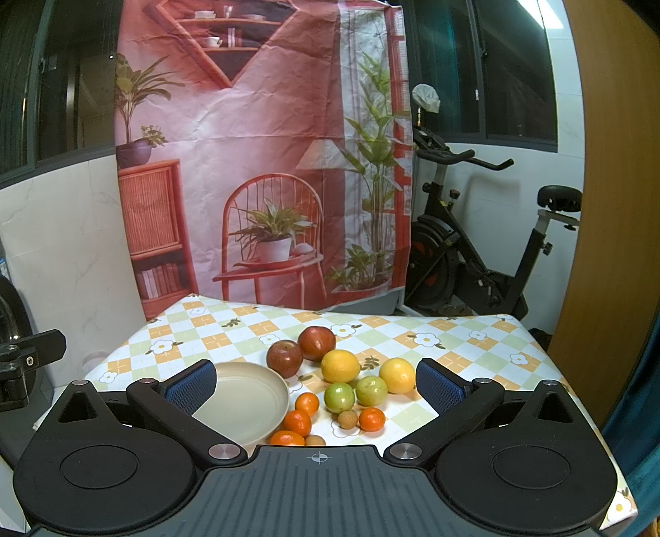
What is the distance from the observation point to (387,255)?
145.1 cm

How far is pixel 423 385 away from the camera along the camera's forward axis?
0.118m

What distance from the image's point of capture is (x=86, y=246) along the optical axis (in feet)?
3.378

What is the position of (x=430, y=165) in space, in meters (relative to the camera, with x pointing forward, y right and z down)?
(1.405, 0.581, -0.631)

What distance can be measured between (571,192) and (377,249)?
2.958 feet

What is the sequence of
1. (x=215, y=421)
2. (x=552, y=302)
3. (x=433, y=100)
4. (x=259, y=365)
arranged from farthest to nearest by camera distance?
1. (x=433, y=100)
2. (x=552, y=302)
3. (x=259, y=365)
4. (x=215, y=421)

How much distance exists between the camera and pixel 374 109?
1156mm

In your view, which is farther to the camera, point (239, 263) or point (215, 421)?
point (239, 263)

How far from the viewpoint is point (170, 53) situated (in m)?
0.704

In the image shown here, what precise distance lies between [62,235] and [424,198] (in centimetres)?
175.0

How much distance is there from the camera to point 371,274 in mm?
1442

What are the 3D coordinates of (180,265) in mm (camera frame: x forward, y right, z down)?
(985, -464, -80)

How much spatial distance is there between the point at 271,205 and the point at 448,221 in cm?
85.3

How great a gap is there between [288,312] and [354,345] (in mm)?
212

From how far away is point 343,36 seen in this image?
956 millimetres

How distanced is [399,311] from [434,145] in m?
0.902

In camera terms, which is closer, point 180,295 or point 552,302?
point 180,295

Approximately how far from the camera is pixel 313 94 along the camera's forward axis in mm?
1006

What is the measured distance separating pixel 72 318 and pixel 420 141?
1816 millimetres

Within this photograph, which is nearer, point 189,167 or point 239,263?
point 189,167

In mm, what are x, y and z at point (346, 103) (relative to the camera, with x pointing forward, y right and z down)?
(1084, 124, -752)

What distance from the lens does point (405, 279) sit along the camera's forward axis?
1564 millimetres

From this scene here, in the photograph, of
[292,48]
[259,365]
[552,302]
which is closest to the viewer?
[259,365]
